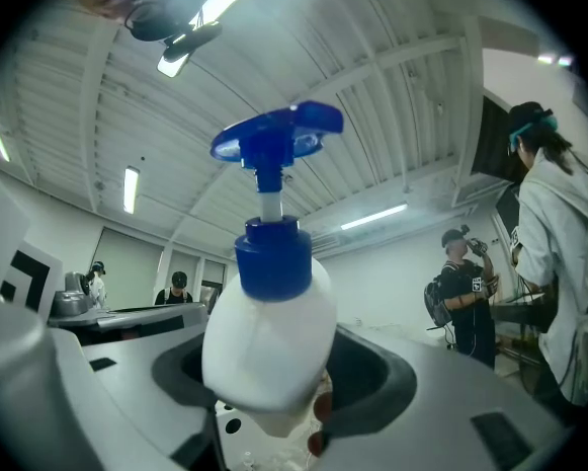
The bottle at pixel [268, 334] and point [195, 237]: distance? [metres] 4.24 m.
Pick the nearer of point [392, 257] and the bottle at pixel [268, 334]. The bottle at pixel [268, 334].
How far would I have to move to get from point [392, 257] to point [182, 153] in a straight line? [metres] 4.31 m.
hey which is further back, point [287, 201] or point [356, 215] Point [356, 215].
